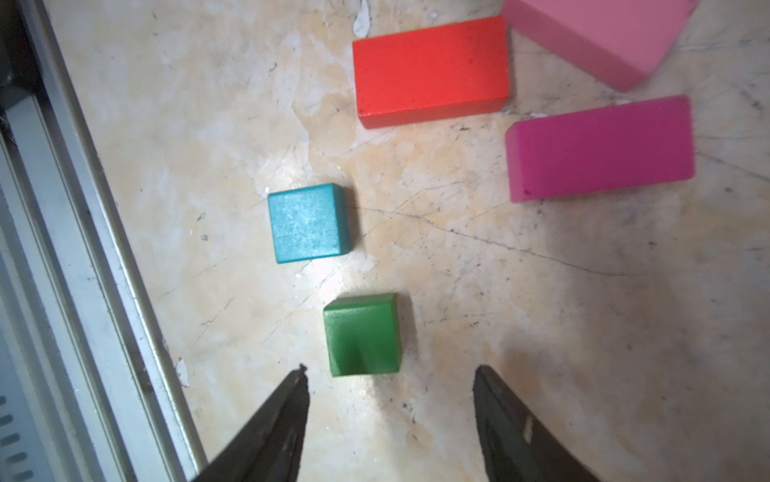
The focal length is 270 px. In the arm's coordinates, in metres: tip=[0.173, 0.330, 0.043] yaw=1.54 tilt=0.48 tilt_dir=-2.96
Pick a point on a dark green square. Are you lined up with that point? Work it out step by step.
Dark green square: at (361, 334)
Where the gripper would land: (392, 366)
Error right in the picture ≈ -0.012 m
Error up in the picture ≈ 0.013 m
Picture right, in the arm's axes = (cos(yaw), sin(yaw)) = (cos(1.54), sin(1.54)) = (0.031, 1.000)
Picture up, in the arm's axes = (-sin(yaw), cos(yaw)) = (-1.000, 0.031)
Move = error right · picture right + error up · picture up = -0.012 · (0.031, 1.000) + 0.013 · (-1.000, 0.031) = (-0.013, -0.012) m
Target = tip + move = (0.173, 0.330) + (-0.013, -0.012) = (0.160, 0.318) m
Length of the move = √((-0.013)² + (-0.012)²) = 0.018 m
Lined up (within 0.02 m)? 0.018 < 0.02, so yes
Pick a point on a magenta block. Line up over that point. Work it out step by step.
Magenta block: at (600, 149)
Where the gripper would land: (392, 366)
Error right in the picture ≈ 0.079 m
Error up in the picture ≈ 0.082 m
Picture right, in the arm's axes = (cos(yaw), sin(yaw)) = (cos(1.54), sin(1.54)) = (0.031, 1.000)
Picture up, in the arm's axes = (-sin(yaw), cos(yaw)) = (-1.000, 0.031)
Move = error right · picture right + error up · picture up = 0.079 · (0.031, 1.000) + 0.082 · (-1.000, 0.031) = (-0.080, 0.082) m
Target = tip + move = (0.173, 0.330) + (-0.080, 0.082) = (0.093, 0.412) m
Length of the move = √((-0.080)² + 0.082²) = 0.115 m
Lined up already (within 0.02 m)? 0.115 ≥ 0.02, so no
